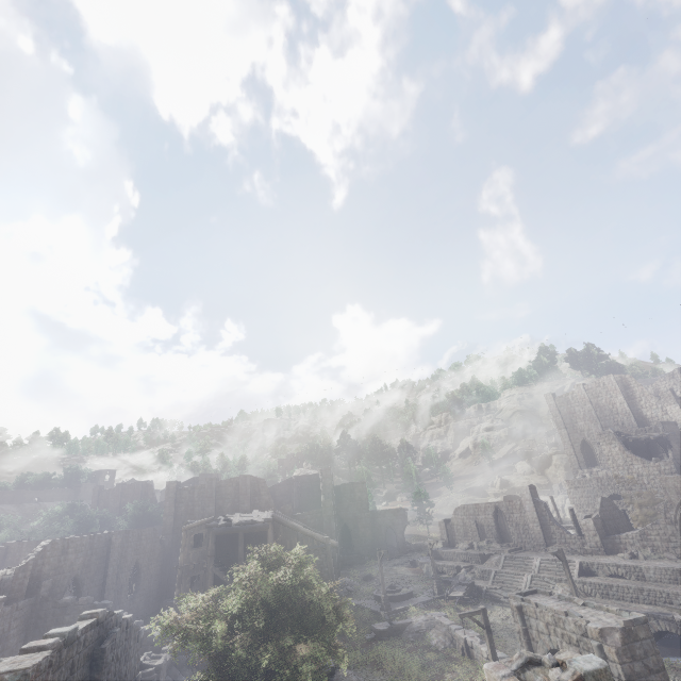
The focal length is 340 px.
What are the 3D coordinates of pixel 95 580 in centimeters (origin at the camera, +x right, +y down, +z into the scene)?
(-2111, 2066, 2931)

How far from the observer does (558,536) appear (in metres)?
34.8

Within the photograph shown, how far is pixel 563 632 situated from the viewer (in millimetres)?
15383

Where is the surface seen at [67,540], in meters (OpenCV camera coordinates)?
(-21.59, 15.78, 26.94)

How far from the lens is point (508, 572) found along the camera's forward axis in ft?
109

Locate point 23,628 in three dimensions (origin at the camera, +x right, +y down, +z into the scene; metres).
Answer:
(-20.76, 18.87, 22.33)

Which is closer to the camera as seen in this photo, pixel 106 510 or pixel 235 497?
pixel 235 497

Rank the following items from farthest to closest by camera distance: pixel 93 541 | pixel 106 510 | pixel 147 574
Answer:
pixel 106 510, pixel 147 574, pixel 93 541

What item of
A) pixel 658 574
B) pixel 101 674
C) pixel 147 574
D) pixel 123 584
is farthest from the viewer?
pixel 147 574

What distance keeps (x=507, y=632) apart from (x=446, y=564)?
49.5ft

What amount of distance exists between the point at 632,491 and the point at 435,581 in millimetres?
24619

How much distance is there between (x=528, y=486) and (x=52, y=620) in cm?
4312

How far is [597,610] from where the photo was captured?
1566cm

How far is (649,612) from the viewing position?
22.8 meters

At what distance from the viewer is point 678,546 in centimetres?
2695

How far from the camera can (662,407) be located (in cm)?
4406

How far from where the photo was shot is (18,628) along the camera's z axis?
21875 millimetres

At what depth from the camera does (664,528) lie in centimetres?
2797

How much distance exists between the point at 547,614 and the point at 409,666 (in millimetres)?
11272

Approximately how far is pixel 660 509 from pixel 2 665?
51.2 metres

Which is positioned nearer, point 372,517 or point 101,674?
point 101,674

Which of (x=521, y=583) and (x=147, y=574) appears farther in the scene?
(x=147, y=574)

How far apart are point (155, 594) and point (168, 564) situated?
9.20ft
